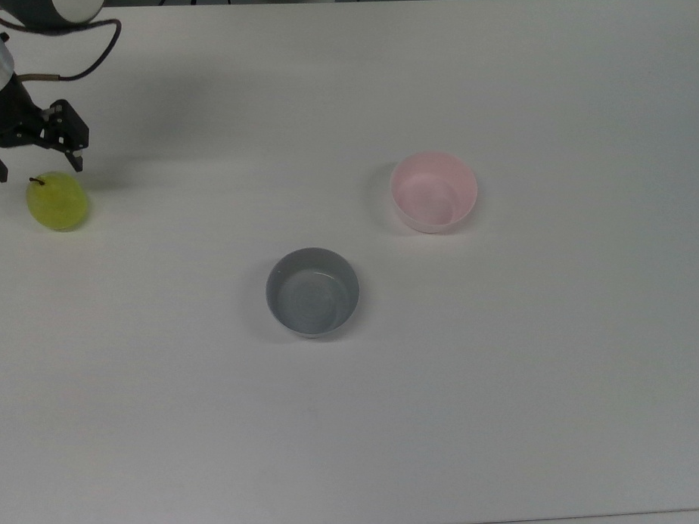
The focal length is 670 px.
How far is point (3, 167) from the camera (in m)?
0.832
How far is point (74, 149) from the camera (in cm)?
80.5
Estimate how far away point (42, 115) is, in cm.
75.3
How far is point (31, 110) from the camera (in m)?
0.739
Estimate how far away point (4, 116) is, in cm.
70.7
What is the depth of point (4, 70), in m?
0.674
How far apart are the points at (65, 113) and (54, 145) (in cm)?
4.7
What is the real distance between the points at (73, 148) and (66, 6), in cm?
24.1
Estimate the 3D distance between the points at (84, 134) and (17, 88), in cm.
9.9
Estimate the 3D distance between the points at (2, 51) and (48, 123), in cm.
12.9
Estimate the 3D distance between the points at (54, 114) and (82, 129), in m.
0.048
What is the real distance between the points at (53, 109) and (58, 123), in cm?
1.7
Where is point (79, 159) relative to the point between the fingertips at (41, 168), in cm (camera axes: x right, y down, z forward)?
5.4, -0.9, -1.7
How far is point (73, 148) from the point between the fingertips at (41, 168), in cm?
7.3
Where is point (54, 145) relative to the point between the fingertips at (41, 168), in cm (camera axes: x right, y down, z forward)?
4.1, -2.0, -5.8
